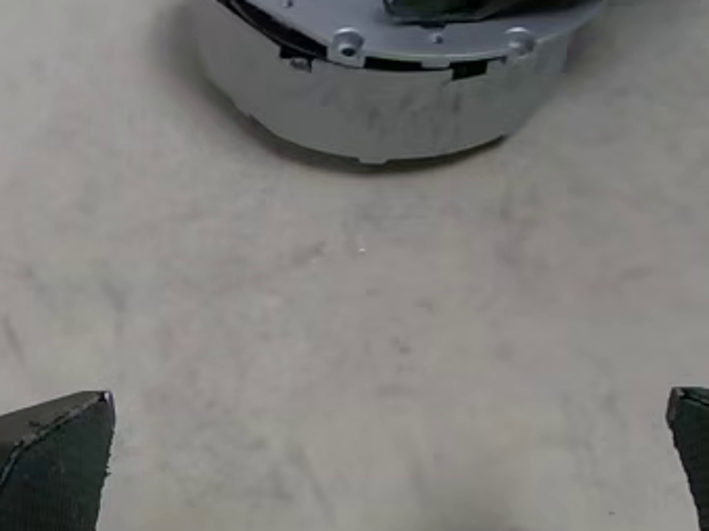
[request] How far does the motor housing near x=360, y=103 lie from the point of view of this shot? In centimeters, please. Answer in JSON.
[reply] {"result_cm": 14}
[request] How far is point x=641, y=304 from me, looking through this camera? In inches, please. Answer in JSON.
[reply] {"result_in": 5}
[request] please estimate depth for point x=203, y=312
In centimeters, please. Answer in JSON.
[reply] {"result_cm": 13}
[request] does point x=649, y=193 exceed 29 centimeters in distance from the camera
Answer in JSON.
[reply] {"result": false}
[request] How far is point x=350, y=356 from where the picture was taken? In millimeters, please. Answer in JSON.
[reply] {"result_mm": 130}
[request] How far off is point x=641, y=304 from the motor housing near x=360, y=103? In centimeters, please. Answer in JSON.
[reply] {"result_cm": 6}
